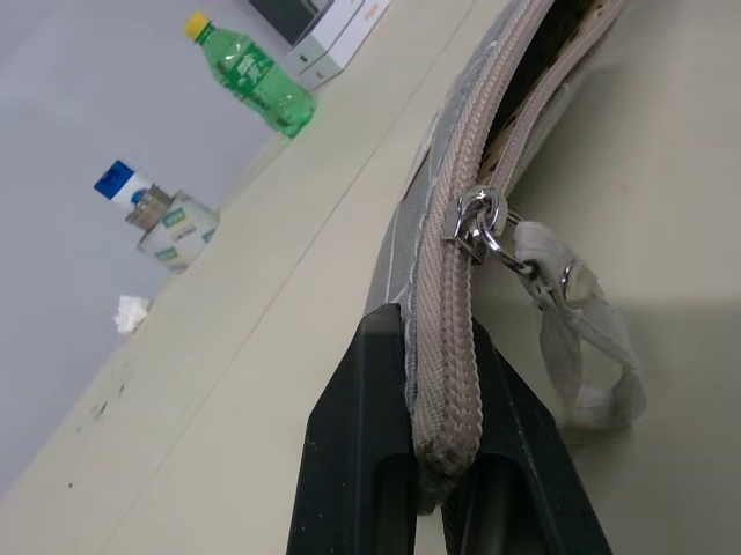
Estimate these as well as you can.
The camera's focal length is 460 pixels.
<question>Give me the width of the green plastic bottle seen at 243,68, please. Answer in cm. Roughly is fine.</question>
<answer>6 centimeters.</answer>
